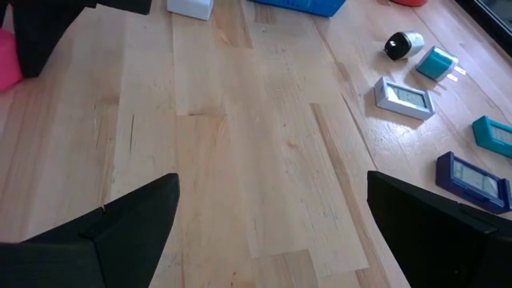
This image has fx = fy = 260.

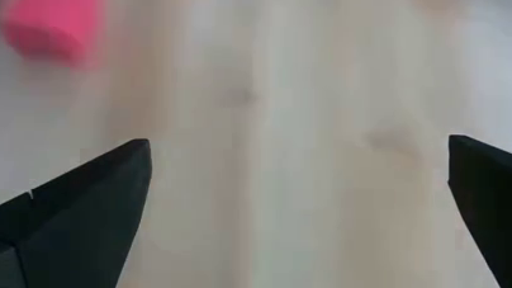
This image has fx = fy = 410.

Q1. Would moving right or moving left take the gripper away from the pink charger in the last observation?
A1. right

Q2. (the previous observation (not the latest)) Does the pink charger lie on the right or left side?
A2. left

